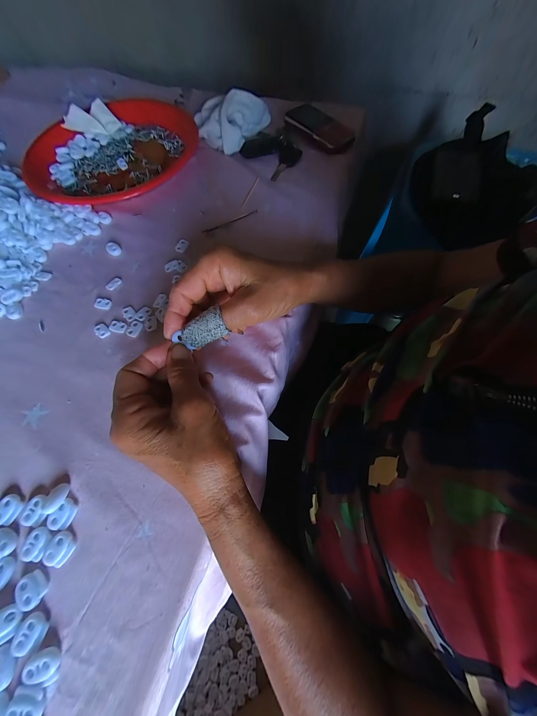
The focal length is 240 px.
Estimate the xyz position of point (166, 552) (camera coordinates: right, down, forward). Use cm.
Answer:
(-7.8, 14.9, 18.7)

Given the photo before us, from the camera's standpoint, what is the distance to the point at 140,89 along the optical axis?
482 mm

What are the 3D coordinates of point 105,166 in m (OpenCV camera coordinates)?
(-0.250, -0.294, 0.372)

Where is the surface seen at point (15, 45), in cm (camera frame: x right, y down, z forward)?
(-72.7, -89.6, 69.6)

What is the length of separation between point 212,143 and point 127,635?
0.564 m

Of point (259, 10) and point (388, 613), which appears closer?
point (388, 613)

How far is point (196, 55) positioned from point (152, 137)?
21.32 inches

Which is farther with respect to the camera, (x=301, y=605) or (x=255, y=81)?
(x=255, y=81)

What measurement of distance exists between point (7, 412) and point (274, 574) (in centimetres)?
28.2

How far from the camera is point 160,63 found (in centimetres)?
73.8

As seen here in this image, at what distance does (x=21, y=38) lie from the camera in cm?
68.2

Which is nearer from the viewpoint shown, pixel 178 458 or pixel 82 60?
pixel 178 458

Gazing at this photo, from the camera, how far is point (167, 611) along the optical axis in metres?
0.173

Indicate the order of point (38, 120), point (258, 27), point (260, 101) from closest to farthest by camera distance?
point (260, 101)
point (38, 120)
point (258, 27)

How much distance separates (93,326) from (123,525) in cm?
20.1

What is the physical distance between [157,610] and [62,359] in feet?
0.782

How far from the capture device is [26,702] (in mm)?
154

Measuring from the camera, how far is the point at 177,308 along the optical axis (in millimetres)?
200

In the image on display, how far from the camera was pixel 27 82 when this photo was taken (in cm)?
47.9

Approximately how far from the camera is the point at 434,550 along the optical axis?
12.2 cm

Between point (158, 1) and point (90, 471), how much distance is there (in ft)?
3.248

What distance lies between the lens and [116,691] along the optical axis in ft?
0.519

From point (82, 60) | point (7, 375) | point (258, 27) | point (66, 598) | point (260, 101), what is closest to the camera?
point (66, 598)
